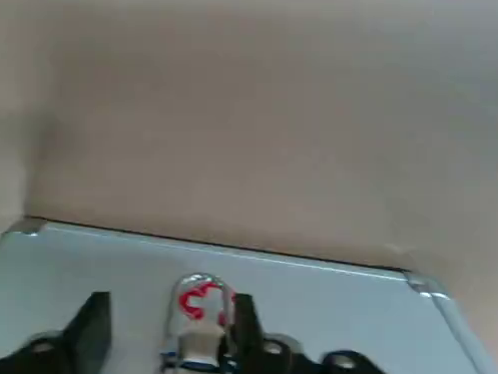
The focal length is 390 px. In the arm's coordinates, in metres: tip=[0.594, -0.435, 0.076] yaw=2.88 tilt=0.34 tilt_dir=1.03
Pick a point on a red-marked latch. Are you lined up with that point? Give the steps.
Red-marked latch: pixel (201, 304)
Where the gripper would land: (193, 215)
Gap right in the picture ~ 0.010 m
Gap up in the picture ~ -0.009 m
Picture right, in the arm's axes = (cos(yaw), sin(yaw)) = (cos(2.88), sin(2.88)) = (-0.966, 0.259)
Picture up, in the arm's axes = (-sin(yaw), cos(yaw)) = (-0.259, -0.966)
Move = gap right * picture right + gap up * picture up = 0.010 * (-0.966, 0.259) + (-0.009) * (-0.259, -0.966) = (-0.007, 0.011) m
New position = tip + move = (0.594, -0.435) + (-0.007, 0.011) = (0.587, -0.424) m
Distance to move = sqrt((-0.007)**2 + 0.011**2) = 0.013 m
Lined up (within 0.02 m)? 0.013 < 0.02, so yes
